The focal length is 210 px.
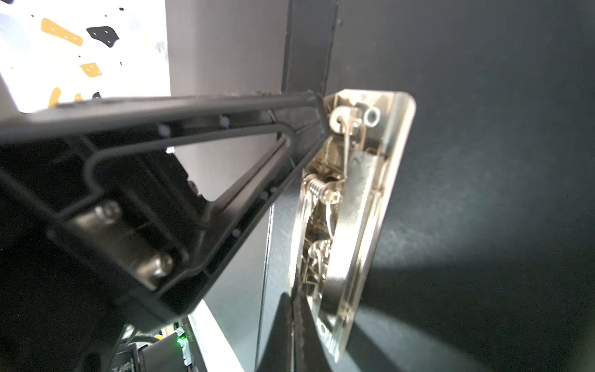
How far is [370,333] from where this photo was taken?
0.080m

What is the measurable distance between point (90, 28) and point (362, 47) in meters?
0.548

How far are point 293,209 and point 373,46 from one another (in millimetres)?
69

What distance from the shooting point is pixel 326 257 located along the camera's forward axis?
0.090 meters

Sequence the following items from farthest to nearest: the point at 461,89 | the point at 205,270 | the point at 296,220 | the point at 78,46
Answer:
the point at 78,46 > the point at 296,220 > the point at 205,270 > the point at 461,89

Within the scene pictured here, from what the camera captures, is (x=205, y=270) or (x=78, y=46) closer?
(x=205, y=270)

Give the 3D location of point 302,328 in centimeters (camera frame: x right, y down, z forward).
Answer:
(0.3, 4.6, 7.1)

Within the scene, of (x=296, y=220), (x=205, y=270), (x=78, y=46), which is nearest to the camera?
(x=205, y=270)

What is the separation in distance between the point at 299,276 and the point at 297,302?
0.018 m

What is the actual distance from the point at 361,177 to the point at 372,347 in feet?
0.203

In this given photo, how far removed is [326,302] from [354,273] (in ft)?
0.070

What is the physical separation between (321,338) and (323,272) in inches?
1.22

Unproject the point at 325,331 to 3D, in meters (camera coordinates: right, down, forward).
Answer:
(0.015, 0.063, 0.094)

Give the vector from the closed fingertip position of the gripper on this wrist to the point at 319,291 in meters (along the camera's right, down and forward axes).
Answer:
(0.013, -0.005, 0.001)

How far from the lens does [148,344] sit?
325 mm

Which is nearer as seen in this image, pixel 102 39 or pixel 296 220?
pixel 296 220

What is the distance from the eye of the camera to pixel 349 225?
78mm

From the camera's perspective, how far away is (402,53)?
0.184ft

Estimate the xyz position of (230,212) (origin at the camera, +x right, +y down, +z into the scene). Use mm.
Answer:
(-23, 10, 75)

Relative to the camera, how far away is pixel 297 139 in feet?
0.234

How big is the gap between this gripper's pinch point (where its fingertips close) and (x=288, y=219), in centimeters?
3.6

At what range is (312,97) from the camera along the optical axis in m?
0.066

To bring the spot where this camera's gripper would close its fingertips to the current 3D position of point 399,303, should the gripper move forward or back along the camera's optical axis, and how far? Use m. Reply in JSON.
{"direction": "back", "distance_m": 0.024}

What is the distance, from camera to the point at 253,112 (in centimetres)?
6.3

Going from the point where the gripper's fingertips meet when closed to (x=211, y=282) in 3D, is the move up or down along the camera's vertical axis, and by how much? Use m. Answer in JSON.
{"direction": "up", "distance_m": 0.019}

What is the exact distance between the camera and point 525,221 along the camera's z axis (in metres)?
0.044
